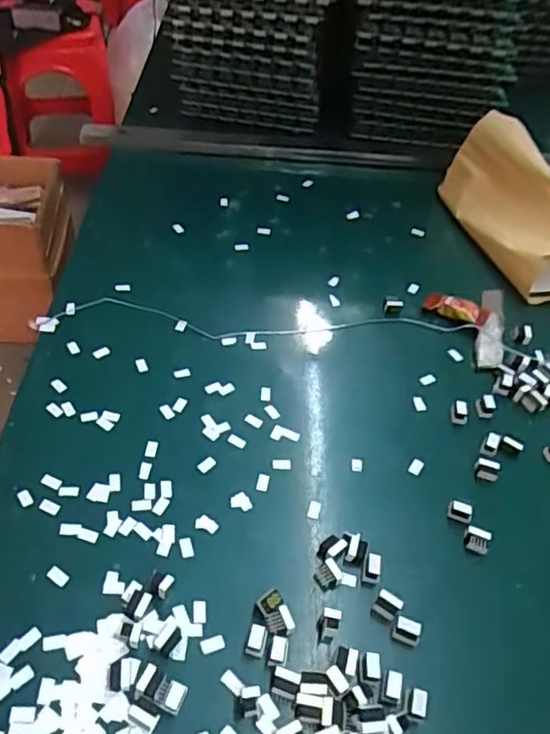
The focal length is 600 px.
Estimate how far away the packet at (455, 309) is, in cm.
48.2
